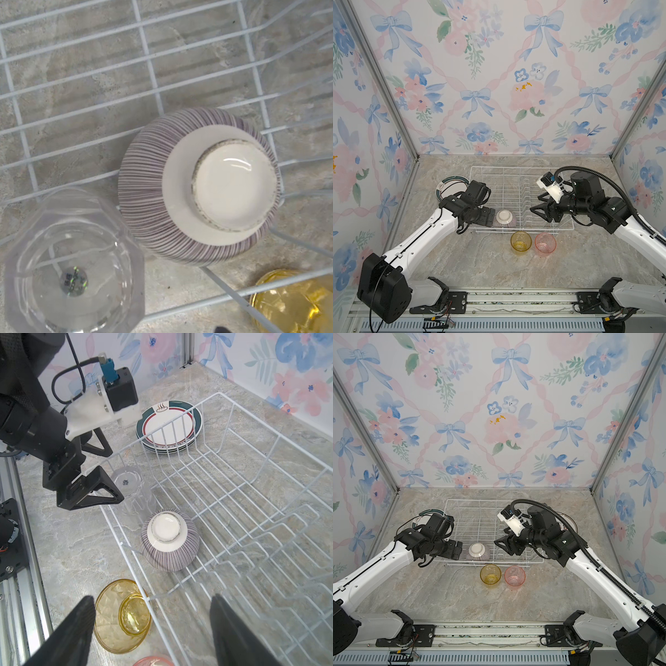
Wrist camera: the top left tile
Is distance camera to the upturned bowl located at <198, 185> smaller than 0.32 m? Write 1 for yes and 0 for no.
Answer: 1
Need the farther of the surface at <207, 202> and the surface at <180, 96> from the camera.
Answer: The surface at <180, 96>
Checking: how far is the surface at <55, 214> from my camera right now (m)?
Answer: 0.112 m
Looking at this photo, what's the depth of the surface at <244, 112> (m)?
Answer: 0.275 m
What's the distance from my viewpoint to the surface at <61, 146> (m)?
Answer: 0.219 m
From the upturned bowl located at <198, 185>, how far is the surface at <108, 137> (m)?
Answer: 0.102 m
